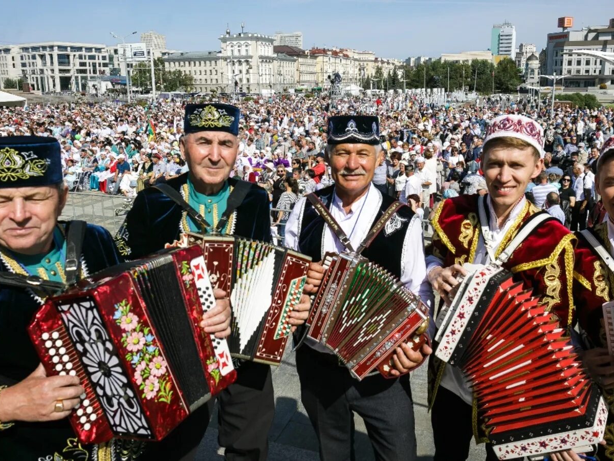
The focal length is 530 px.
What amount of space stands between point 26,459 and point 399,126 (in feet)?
96.2

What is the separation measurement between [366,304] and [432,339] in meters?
0.71

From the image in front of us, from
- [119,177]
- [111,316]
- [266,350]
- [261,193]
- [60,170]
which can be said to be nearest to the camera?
[111,316]

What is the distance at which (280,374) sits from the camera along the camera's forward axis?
17.8 ft

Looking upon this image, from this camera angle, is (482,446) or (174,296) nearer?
(174,296)

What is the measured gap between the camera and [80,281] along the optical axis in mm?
2254

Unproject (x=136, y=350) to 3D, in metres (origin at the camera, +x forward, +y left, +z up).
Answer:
(2.18, 0.69, -0.49)

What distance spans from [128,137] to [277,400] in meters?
23.3

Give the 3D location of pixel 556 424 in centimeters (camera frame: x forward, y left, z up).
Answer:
(249, -120, -93)

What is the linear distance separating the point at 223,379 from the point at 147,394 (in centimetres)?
44

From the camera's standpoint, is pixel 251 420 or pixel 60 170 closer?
pixel 60 170

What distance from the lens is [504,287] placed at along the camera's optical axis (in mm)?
2497

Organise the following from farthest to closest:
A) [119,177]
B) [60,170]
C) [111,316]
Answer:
[119,177]
[60,170]
[111,316]

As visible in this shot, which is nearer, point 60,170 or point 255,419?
point 60,170

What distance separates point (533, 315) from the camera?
2.46 metres

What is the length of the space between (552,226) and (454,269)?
1.95ft

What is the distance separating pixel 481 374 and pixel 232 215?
5.99 ft

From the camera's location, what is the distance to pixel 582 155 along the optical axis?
1601cm

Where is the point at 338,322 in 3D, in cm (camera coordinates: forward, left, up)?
(288, -17, -50)

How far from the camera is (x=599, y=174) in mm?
2757

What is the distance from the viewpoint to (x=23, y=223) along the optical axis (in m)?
2.36

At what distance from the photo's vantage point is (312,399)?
3269mm

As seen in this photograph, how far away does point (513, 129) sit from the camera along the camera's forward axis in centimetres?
275
